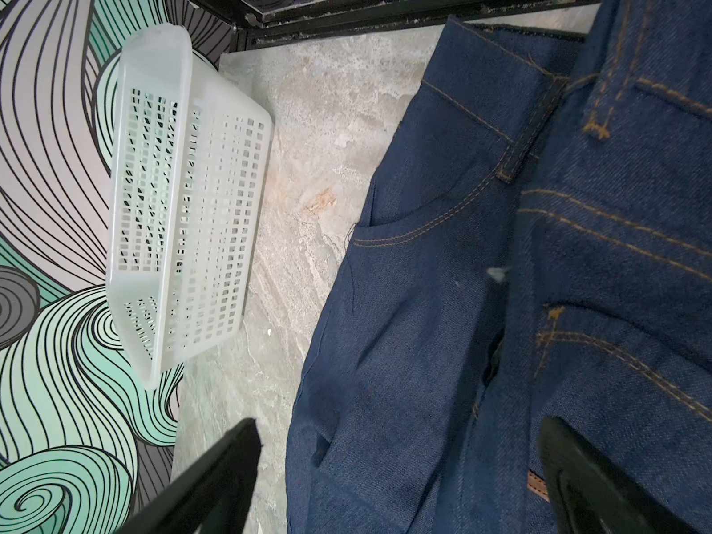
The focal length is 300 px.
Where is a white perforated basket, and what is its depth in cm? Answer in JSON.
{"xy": [192, 128], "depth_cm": 27.4}
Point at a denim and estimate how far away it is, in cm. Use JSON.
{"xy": [411, 323], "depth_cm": 23.5}
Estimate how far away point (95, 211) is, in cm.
43.1
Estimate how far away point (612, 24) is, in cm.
11.0
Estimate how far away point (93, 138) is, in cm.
40.6
